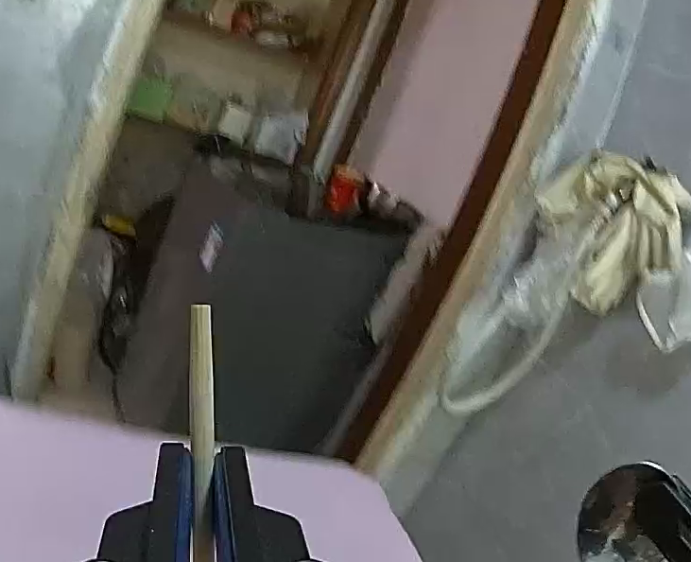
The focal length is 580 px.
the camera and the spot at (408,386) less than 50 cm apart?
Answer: no
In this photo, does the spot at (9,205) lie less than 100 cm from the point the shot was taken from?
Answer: yes
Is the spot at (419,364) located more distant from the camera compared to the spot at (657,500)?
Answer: yes
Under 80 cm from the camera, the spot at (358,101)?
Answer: no
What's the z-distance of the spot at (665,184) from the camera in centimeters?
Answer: approximately 82.0 cm
